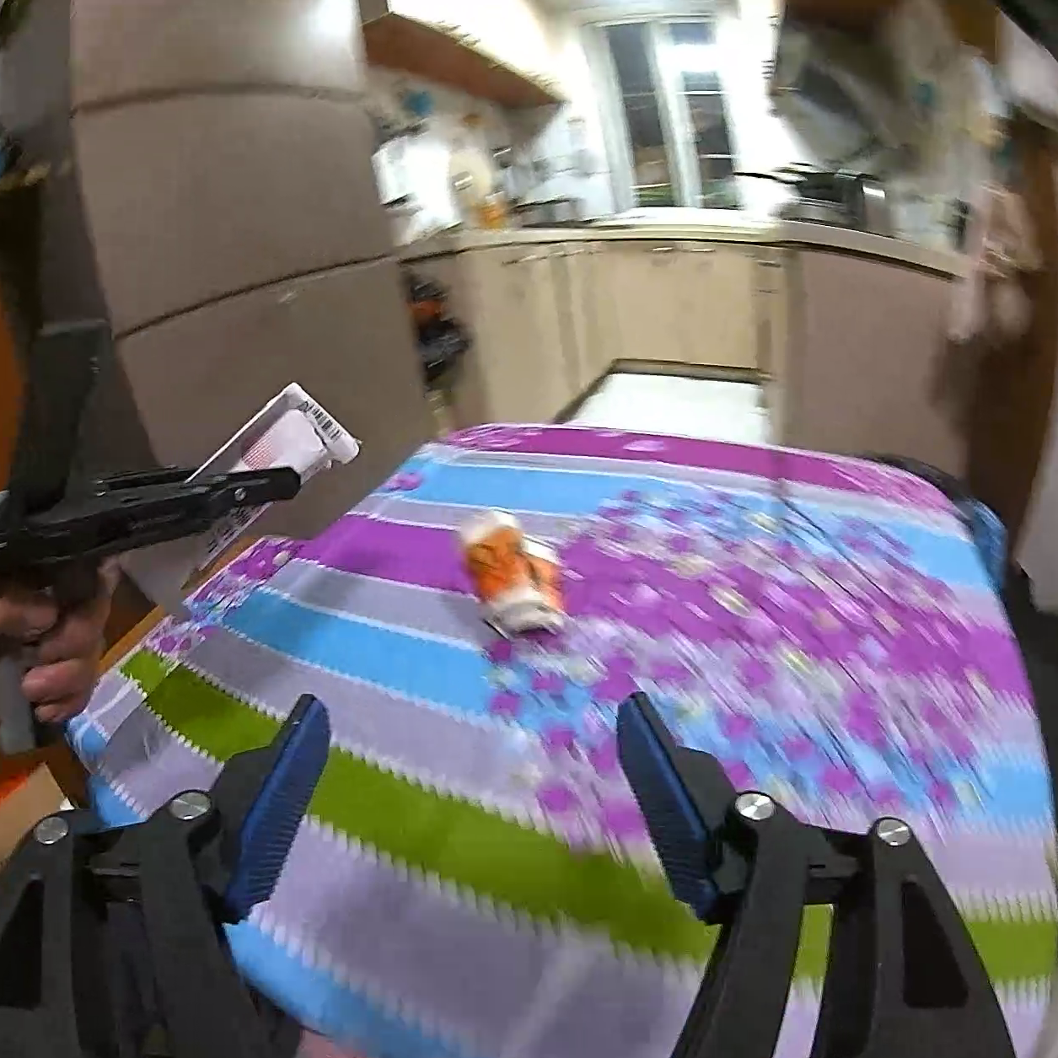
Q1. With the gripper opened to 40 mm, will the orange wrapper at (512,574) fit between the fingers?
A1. no

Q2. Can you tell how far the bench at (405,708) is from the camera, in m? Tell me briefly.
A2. The camera is separated from the bench at (405,708) by 0.282 m.

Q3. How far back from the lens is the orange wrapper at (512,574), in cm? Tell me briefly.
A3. Seen from the camera, the orange wrapper at (512,574) lies at a depth of 31.6 cm.

